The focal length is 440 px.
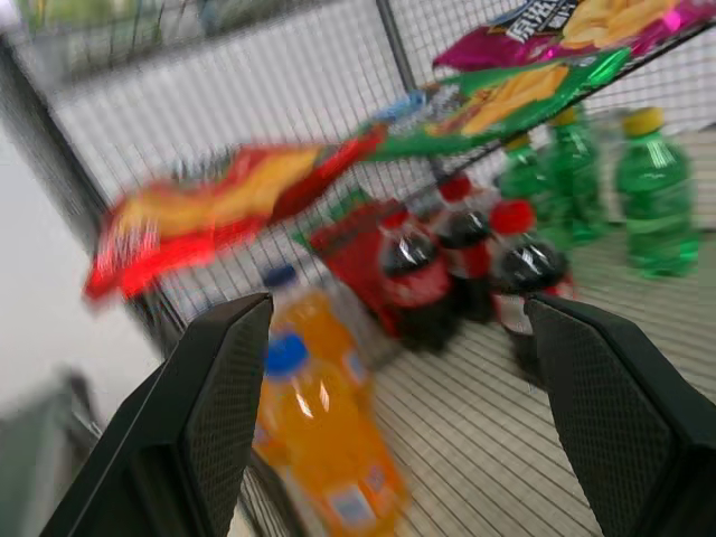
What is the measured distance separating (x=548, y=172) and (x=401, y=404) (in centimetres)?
29.1

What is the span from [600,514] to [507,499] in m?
0.245

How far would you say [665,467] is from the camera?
0.196ft

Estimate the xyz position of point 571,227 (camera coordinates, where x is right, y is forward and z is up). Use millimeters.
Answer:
(239, 493, 48)

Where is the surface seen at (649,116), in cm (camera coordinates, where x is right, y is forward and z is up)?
(23.1, 34.5, 12.2)

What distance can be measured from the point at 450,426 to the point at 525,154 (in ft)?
1.004

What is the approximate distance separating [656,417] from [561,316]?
3.1 centimetres

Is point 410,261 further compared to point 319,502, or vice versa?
point 410,261

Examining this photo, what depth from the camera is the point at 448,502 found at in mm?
300

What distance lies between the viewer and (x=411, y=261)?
0.426 meters

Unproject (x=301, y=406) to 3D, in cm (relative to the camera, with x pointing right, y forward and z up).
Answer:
(-3.7, 28.4, -8.8)

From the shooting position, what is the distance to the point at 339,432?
0.962 ft

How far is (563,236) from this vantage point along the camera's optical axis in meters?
0.505

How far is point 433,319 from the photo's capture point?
0.446 metres

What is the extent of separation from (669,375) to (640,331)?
11 mm

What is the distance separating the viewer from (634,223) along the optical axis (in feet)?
1.332

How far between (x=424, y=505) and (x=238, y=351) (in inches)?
10.95

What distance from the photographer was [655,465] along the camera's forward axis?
6.1 cm

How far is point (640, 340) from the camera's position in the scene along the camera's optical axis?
7.4 centimetres

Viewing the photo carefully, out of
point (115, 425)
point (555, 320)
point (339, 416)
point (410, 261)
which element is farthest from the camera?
point (410, 261)

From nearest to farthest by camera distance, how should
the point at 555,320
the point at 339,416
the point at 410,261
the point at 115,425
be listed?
the point at 115,425 → the point at 555,320 → the point at 339,416 → the point at 410,261
